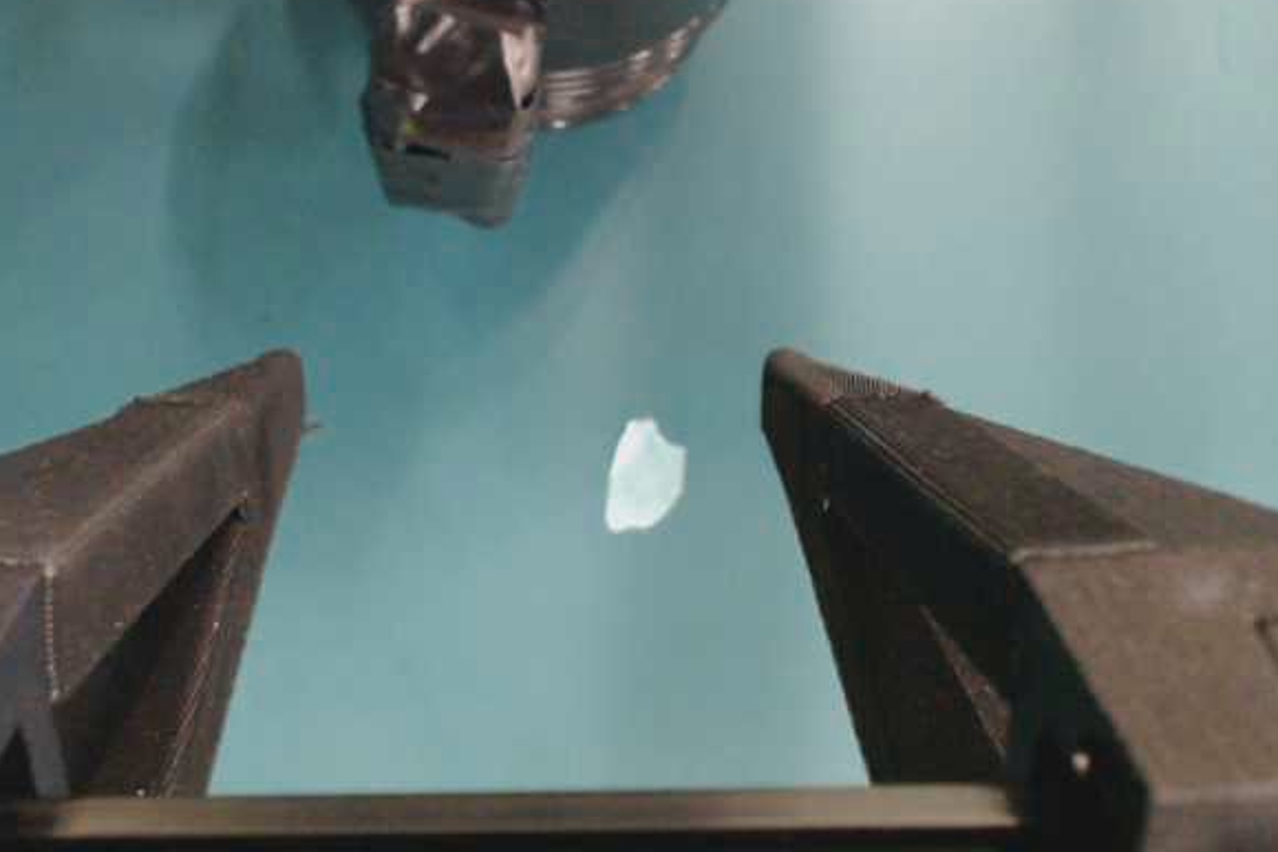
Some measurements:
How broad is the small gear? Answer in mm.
I don't see any small gear in this image.

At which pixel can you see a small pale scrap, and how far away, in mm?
<643, 475>, 234 mm

